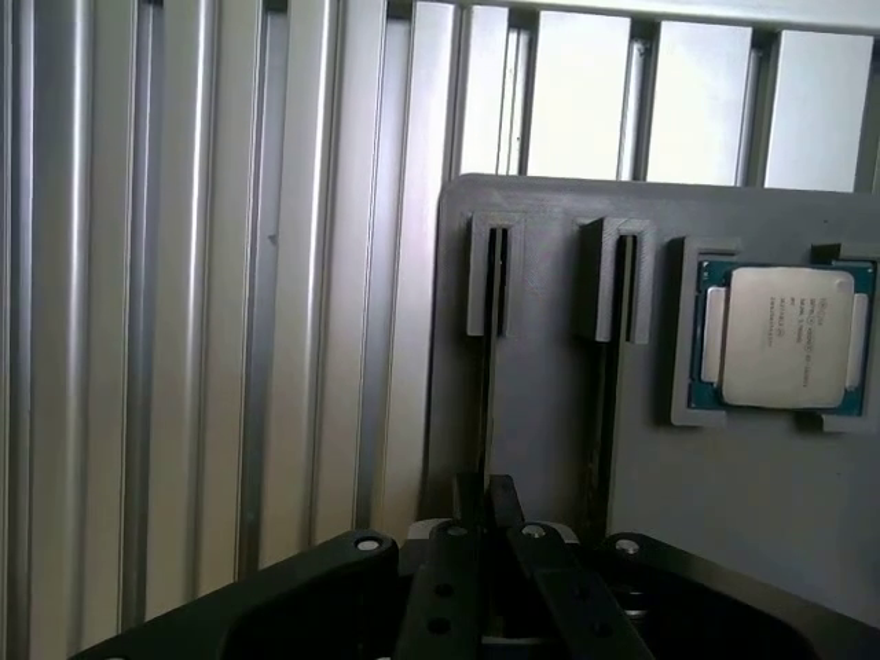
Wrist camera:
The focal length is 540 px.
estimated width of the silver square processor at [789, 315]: 1.5 inches
